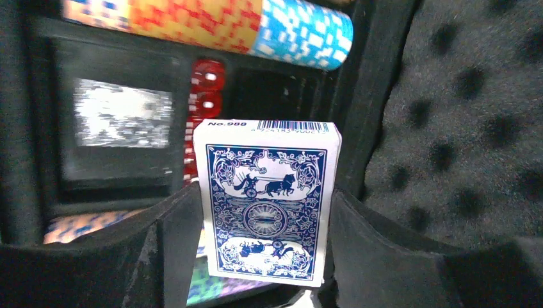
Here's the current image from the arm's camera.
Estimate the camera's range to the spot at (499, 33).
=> Around 6.3 in.
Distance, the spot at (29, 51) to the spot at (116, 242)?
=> Around 4.6 in.
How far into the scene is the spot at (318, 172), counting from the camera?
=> Around 4.9 in.
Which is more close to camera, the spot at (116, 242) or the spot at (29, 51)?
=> The spot at (116, 242).
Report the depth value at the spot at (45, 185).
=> Around 6.0 in.
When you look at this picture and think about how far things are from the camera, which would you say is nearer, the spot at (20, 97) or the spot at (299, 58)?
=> The spot at (20, 97).
